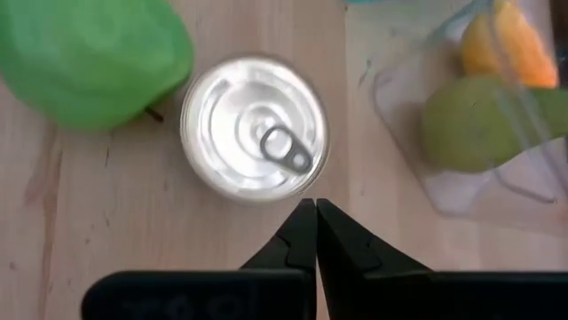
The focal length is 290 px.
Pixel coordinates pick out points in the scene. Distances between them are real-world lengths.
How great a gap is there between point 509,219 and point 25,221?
39.7 centimetres

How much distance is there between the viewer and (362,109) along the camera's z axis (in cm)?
23.9

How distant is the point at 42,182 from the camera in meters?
0.154

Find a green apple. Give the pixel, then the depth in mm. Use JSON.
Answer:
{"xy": [93, 58], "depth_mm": 111}

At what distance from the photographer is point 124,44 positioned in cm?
11.5

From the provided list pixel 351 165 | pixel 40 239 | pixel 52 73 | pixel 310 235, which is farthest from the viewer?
pixel 351 165

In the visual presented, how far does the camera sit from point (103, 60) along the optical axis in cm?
11.3

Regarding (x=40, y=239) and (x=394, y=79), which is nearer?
(x=40, y=239)

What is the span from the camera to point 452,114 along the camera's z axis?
0.723 ft

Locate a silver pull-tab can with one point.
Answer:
[253,129]

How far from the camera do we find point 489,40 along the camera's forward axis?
250mm

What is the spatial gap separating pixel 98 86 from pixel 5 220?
96mm

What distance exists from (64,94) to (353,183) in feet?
0.619

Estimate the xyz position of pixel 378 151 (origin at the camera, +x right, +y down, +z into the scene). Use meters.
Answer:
(0.078, -0.007, 0.240)

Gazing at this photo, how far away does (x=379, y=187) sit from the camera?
9.29 inches

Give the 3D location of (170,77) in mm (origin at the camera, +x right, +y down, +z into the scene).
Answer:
(-52, -37, 129)

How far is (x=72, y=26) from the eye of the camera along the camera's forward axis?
107 mm

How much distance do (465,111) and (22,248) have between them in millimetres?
293

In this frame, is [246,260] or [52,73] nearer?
[52,73]
